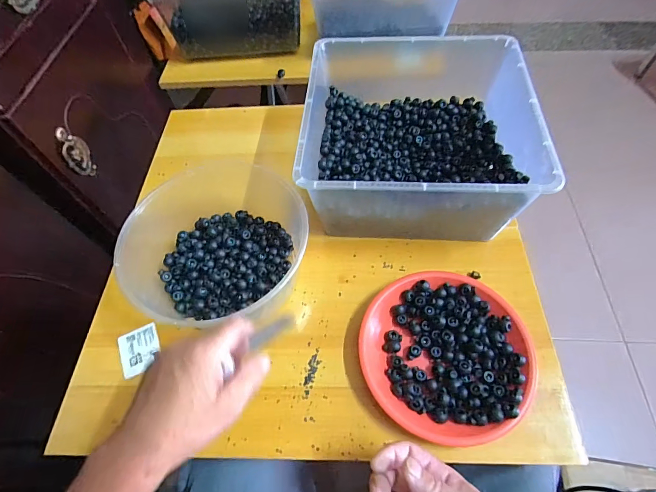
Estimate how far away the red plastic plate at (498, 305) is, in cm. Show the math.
Endpoints: (359, 358), (536, 358)
True span ≈ 21.2 cm
Span in the image = 536 − 359 = 177 px
Focal length ≈ 360 px
Distance = focal length × true span ÷ span in the image = 360 × 21.2 ÷ 177 = 43.1 cm
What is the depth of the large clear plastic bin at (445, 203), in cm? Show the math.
Endpoints: (292, 169), (563, 169)
True span ≈ 40.0 cm
Span in the image = 563 − 292 = 271 px
Distance = focal length × true span ÷ span in the image = 360 × 40.0 ÷ 271 = 53.1 cm
